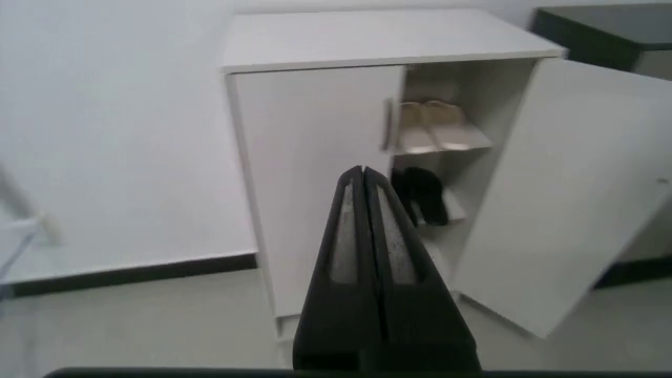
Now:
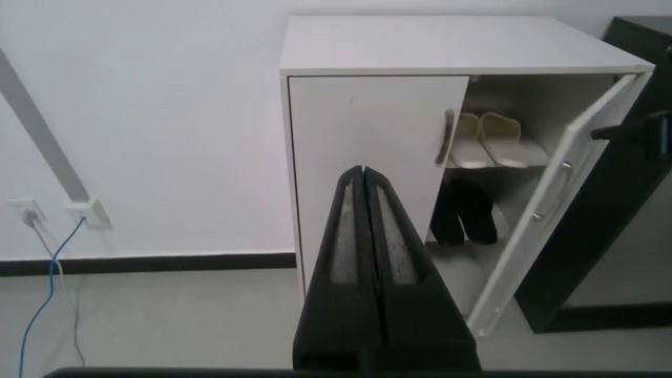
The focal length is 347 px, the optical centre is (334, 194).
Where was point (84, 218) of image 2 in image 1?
[30, 237]
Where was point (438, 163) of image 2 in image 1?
[383, 150]
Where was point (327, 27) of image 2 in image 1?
[267, 25]
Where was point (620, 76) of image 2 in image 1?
[537, 59]
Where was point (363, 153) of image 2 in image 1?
[312, 146]
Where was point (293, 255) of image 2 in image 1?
[253, 256]
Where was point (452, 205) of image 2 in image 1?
[405, 191]
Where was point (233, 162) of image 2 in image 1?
[186, 165]
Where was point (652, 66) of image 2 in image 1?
[566, 50]
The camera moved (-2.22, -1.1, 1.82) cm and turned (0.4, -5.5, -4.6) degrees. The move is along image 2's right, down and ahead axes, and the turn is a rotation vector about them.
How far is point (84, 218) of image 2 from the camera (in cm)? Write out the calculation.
Same point in image 1: (30, 237)
Lens distortion: small
Corrected for the turn = (30, 237) rotated by (-0.4, 5.5, 4.6) degrees = (82, 215)
Shift in y = 215 - 218 = -3 px, too small to triangulate
Depth by eye ≈ 94.9 cm
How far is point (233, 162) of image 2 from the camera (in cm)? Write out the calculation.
Same point in image 1: (186, 165)
Lens distortion: small
Corrected for the turn = (186, 165) rotated by (-0.4, 5.5, 4.6) degrees = (227, 158)
Shift in x = 227 - 233 = -6 px, too small to triangulate
Depth by eye ≈ 88.2 cm
